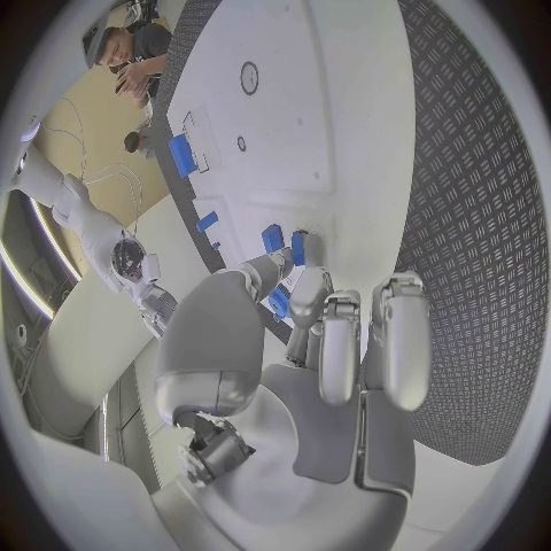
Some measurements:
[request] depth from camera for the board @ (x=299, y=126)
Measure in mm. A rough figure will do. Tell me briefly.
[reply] The board @ (x=299, y=126) sits about 84 mm away.
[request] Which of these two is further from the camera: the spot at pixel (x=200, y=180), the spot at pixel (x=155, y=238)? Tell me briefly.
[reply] Probably the spot at pixel (x=155, y=238).
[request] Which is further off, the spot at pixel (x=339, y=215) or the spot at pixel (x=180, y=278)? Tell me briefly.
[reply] The spot at pixel (x=180, y=278), by depth.
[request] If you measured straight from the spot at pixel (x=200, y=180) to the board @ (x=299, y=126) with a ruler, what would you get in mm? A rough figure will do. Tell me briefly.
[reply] Around 242 mm, point to point.
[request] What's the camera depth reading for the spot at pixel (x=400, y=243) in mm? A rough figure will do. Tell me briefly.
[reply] The spot at pixel (x=400, y=243) sits about 85 mm away.
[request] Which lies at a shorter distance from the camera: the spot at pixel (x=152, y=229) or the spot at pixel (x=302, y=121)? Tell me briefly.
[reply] The spot at pixel (x=302, y=121), I think.
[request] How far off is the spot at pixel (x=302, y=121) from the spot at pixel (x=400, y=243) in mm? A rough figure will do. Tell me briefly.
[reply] The distance is about 91 mm.
